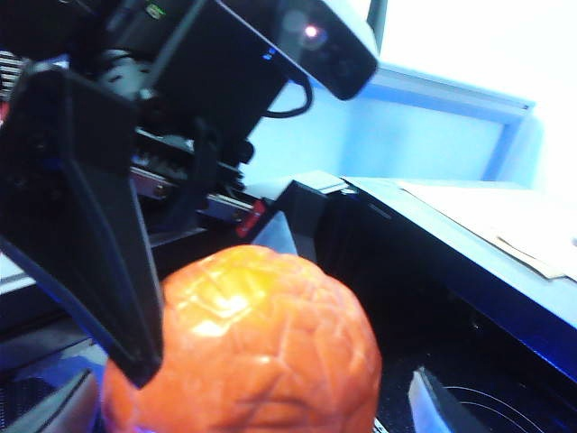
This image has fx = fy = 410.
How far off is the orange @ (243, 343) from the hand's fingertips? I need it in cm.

About 1.1 cm

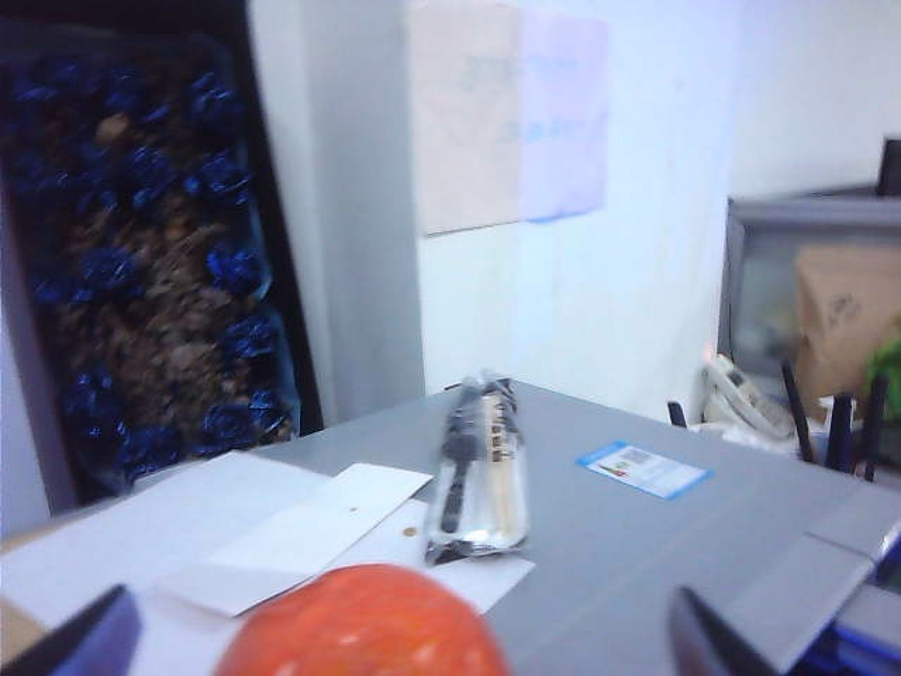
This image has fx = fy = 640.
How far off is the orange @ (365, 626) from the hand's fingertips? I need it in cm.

About 5.6 cm

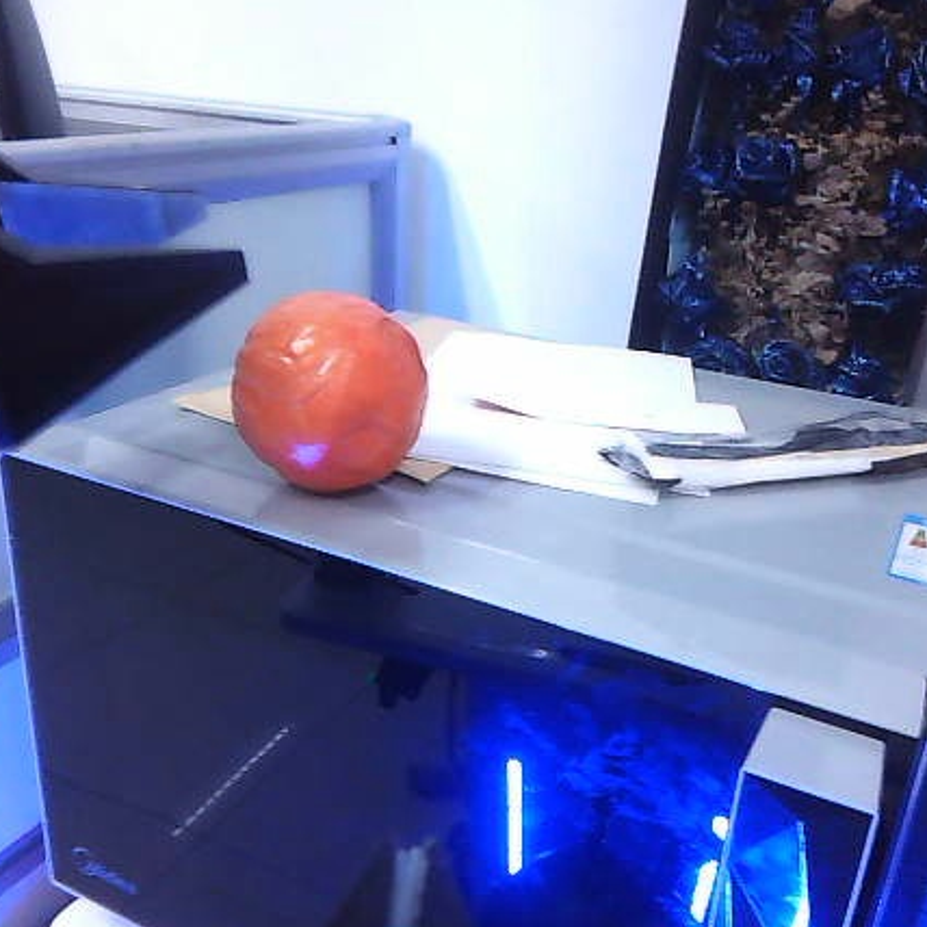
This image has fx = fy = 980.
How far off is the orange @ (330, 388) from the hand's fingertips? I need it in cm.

About 27.3 cm

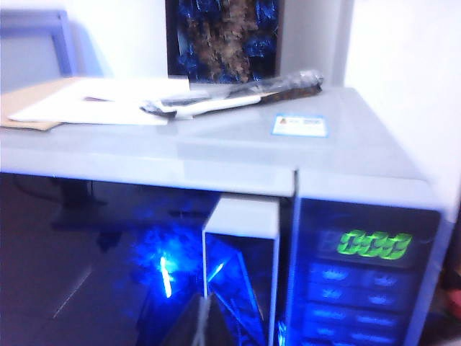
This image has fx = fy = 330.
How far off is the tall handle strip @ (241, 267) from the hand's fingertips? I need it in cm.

About 6.7 cm

